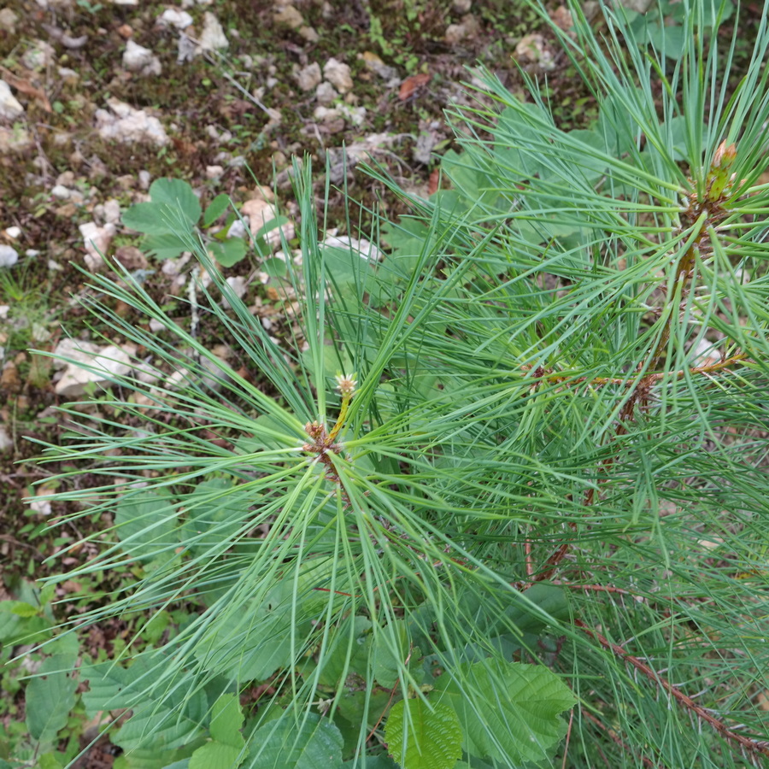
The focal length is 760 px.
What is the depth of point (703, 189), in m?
0.328
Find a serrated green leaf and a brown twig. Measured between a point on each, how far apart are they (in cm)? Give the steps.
Serrated green leaf: pixel (507, 707), depth ≈ 39.0 cm
Brown twig: pixel (680, 695), depth ≈ 45.1 cm
Offset in the image plane ≈ 10.8 cm
Depth offset = 45.1 − 39.0 = 6.1 cm
Straight-line distance = √(offset in the image plane² + depth offset²) = √(10.8² + 6.1²) = 12.4 cm
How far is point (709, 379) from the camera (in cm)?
39.2
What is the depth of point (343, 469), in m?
0.344
